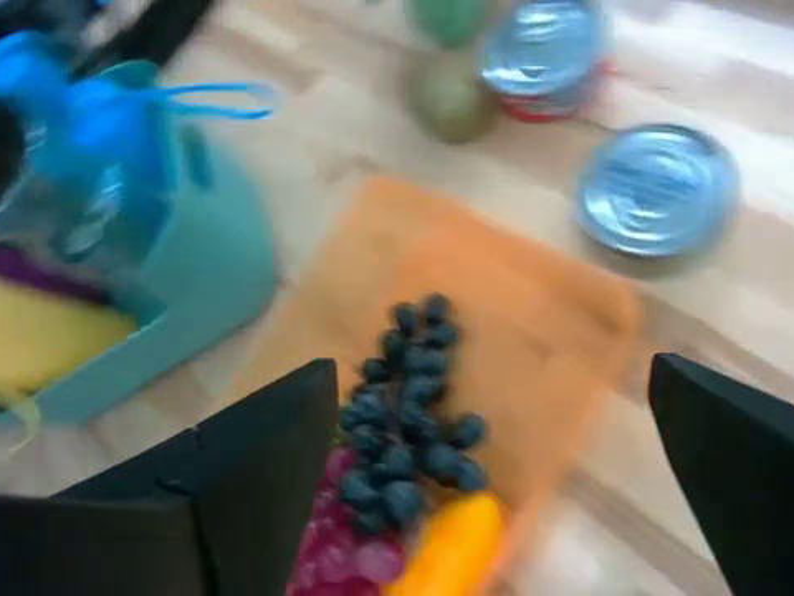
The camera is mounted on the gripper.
In the image, to move the dark grapes at (401,439) to the orange container at (508,331), is the direction down or up? -> up
Does a forward translation of 100 millimeters leave the gripper's fingertips short of the point level with the orange container at (508,331)? -> yes
Does a forward move of 320 millimeters take the gripper's fingertips past the dark grapes at (401,439)? -> yes
Which lateral direction in the image, right or left, should the orange container at (508,331) be shifted to align with the gripper? -> left
On which side of the dark grapes at (401,439) do the gripper's jaws appear in the photo, left or right? -> right
